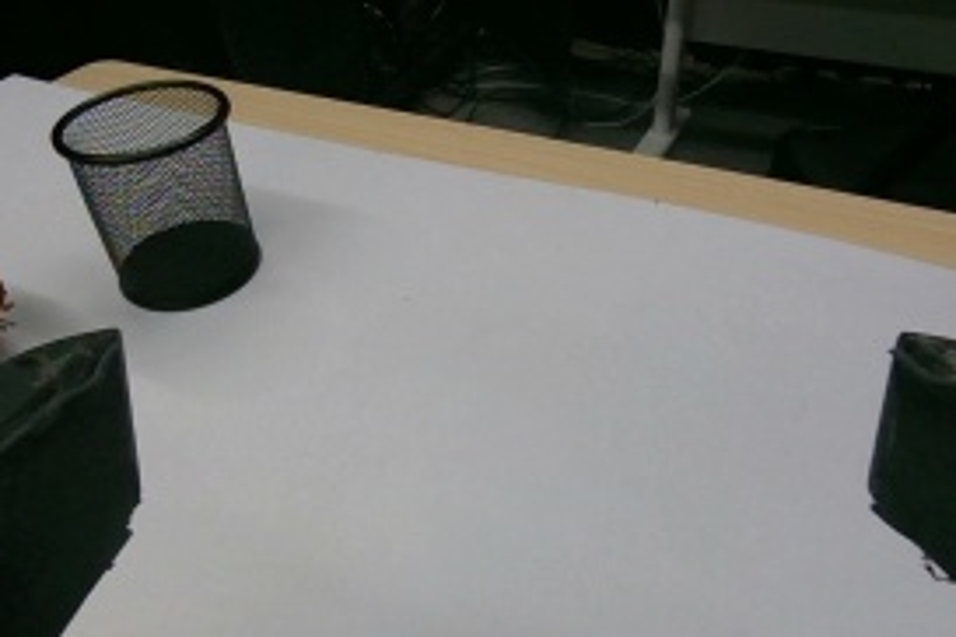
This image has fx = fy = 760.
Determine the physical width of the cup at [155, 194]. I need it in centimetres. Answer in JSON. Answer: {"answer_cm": 7.7}
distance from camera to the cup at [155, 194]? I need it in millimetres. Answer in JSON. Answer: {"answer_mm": 374}
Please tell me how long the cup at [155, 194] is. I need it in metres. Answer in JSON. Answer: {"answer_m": 0.127}
